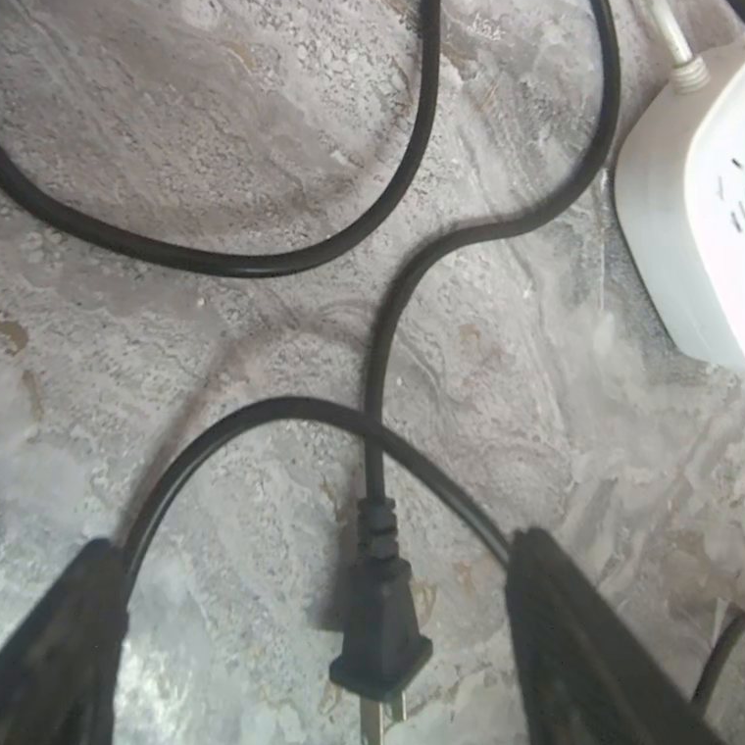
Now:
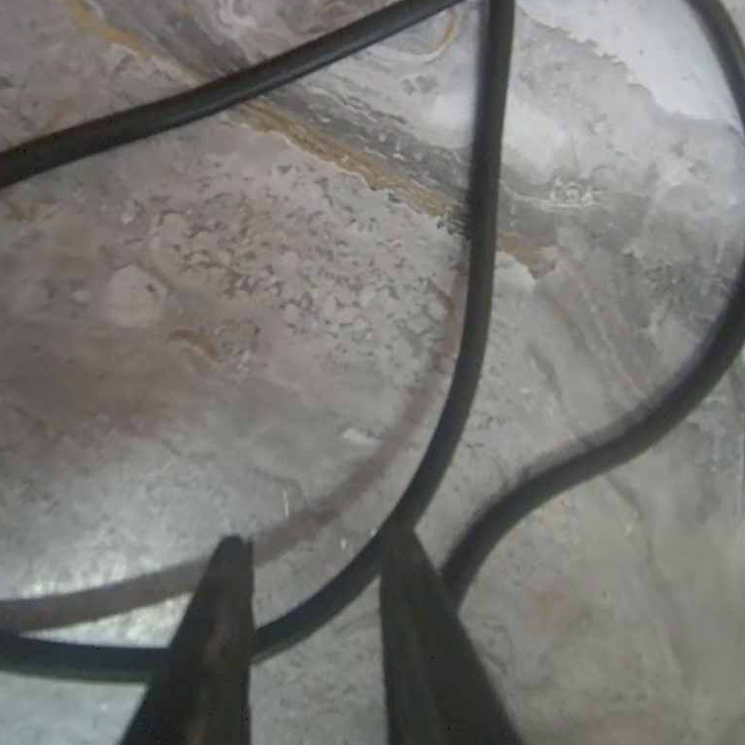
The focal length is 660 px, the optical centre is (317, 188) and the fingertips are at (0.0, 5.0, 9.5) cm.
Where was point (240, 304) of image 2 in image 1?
[269, 34]
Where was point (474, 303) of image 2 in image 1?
[426, 83]
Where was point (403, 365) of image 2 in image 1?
[374, 114]
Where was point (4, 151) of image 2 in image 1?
out of view
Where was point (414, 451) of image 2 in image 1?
[378, 182]
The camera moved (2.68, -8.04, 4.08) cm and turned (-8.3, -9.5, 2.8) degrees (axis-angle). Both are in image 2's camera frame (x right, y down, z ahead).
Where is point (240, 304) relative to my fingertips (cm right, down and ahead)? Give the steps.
Match in image 1: (269, 34)
Lens distortion: small
With the camera's turn undone = (269, 34) rotated by (8.3, 9.5, -2.8) degrees = (369, -71)
Shift in y = -71 - 304 = -375 px
Pixels from centre = -71 - 188 = -259 px
Depth = (focal length × move down - pixels from centre × move ahead) / shift = (660 × (-8.04) - (-259) × 4.08) / (-375) = (-5306.4 - (-1056.72)) / (-375) = -4249.68 / (-375) = 11.3 cm
Right of the camera = (x - centre x) × depth / focal length = (240 - 317) × 11.3 / 660 = -1.3 cm
Down from the camera = (y - centre y) × depth / focal length = (304 - 188) × 11.3 / 660 = 2.0 cm
Offset = (right, down, depth) - fingertips = (-1.3, 2.0, 11.3) - (0.0, 5.0, 9.5) = (-1.3, -3.0, 1.8) cm
Between the fingers? no
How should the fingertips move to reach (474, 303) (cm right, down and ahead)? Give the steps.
Match in image 1: (426, 83)
Lens distortion: small
With the camera's turn undone = (426, 83) rotated by (8.3, 9.5, -2.8) degrees = (541, -34)
Shift in y = -34 - 303 = -337 px
Pixels from centre = -34 - 188 = -222 px
Depth = (focal length × move down - pixels from centre × move ahead) / shift = (660 × (-8.04) - (-222) × 4.08) / (-337) = (-5306.4 - (-905.76)) / (-337) = -4400.64 / (-337) = 13.1 cm
Right of the camera ≈ 3.1 cm
Down from the camera ≈ 2.1 cm
Offset = (right, down, depth) - fingertips = (3.1, 2.1, 13.1) - (0.0, 5.0, 9.5) = (3.1, -2.9, 3.6) cm
Between the fingers? no
